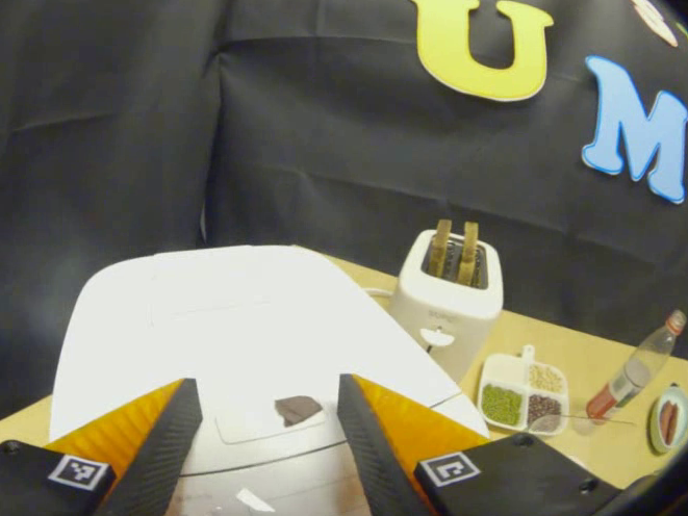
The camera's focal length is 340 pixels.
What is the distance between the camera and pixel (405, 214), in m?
Approx. 0.783m
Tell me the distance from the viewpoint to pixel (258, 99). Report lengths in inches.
Approx. 29.8in
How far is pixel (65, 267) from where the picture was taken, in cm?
Approx. 57.7cm
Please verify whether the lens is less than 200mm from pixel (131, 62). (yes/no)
No
